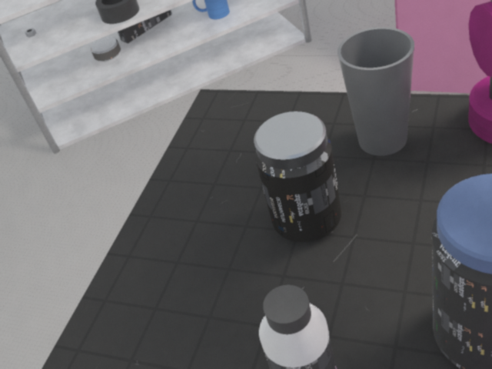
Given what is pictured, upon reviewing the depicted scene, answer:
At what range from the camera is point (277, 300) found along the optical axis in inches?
16.55

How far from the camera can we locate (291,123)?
0.535m

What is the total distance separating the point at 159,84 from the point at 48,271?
0.735 metres

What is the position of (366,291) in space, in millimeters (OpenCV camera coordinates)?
(99, 88, 528)

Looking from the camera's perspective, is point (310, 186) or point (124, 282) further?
point (124, 282)

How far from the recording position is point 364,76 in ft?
1.859

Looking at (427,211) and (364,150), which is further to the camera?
(364,150)

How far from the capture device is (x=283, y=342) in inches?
16.50

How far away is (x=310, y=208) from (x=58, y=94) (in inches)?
56.96

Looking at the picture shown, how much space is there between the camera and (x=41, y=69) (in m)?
1.959

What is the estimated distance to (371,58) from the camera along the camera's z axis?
2.040ft

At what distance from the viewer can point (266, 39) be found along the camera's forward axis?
2081mm

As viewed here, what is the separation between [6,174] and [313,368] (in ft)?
5.330

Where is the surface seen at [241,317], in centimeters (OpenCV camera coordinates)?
(-0.4, 11.1, 53.5)

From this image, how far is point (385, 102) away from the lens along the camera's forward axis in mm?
586

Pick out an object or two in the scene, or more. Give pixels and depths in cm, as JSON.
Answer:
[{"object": "jar", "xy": [298, 176], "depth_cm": 51.7}]

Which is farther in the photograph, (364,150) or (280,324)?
(364,150)

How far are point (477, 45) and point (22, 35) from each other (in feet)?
5.060
